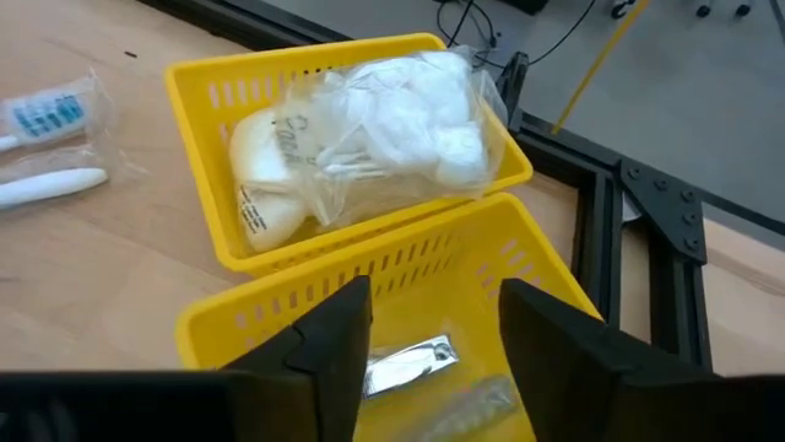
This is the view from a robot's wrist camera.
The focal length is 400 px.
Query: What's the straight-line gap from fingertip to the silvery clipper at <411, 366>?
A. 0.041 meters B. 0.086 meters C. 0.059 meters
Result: B
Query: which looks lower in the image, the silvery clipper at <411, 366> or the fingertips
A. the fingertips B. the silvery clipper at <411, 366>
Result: B
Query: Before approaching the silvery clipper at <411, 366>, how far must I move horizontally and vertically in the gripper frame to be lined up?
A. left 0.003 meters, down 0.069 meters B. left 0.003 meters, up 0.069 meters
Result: A
